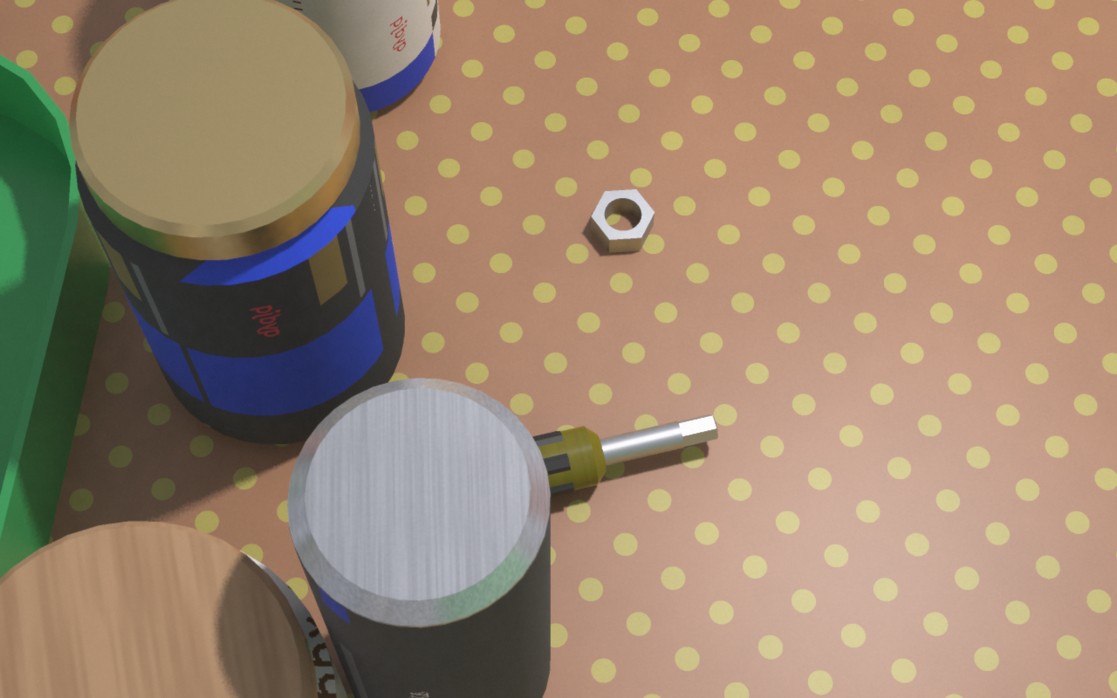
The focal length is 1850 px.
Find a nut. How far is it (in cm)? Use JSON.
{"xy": [622, 204], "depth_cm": 54.4}
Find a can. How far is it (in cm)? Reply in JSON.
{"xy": [428, 543], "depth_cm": 36.5}
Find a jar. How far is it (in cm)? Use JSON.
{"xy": [242, 211], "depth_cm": 40.6}
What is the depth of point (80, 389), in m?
0.521
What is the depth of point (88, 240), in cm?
51.5
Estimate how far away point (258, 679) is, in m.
0.394
